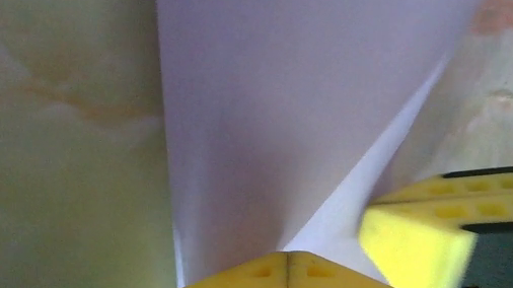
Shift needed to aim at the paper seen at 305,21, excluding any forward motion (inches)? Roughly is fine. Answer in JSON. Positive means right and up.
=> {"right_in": 0, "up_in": 2}
